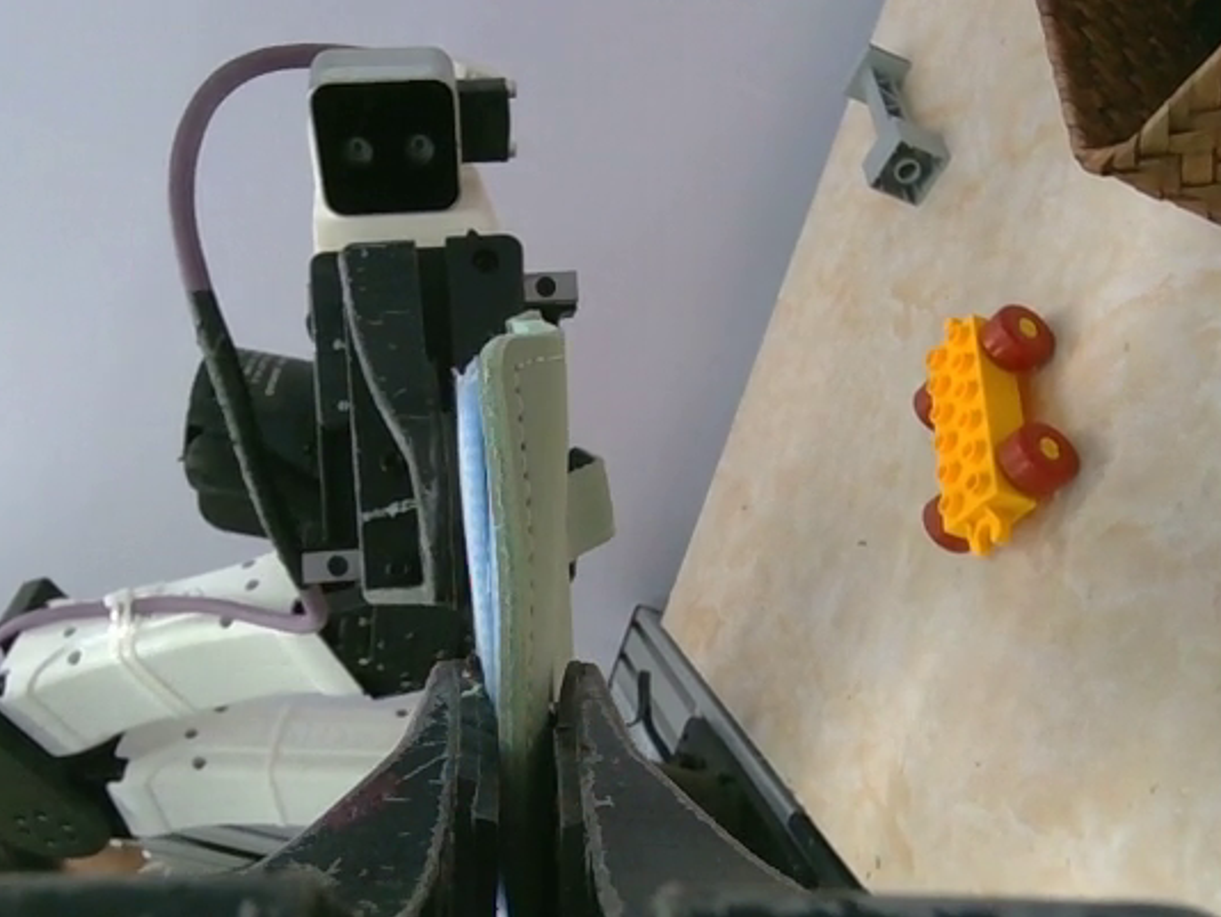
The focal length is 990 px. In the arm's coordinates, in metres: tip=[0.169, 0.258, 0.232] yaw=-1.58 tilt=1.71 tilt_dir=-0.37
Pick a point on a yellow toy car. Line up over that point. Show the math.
Yellow toy car: at (986, 431)
Going straight down, the gripper lands: right of the picture
Offset right in the picture ≈ 0.015 m (measured in the arm's xy plane; from this camera angle, the point appears left of the landing spot)
Offset up in the picture ≈ 0.241 m
Picture right, in the arm's axes = (cos(yaw), sin(yaw)) = (cos(-1.58), sin(-1.58)) = (-0.009, -1.000)
Picture up, in the arm's axes = (-sin(yaw), cos(yaw)) = (1.000, -0.009)
Move = offset right × picture right + offset up × picture up = 0.015 × (-0.009, -1.000) + 0.241 × (1.000, -0.009) = (0.241, -0.017) m
Goal = tip + move = (0.169, 0.258) + (0.241, -0.017) = (0.410, 0.241) m
Distance to move = √(0.241² + (-0.017)²) = 0.242 m
Lined up already (within 0.02 m)? 0.242 ≥ 0.02, so no
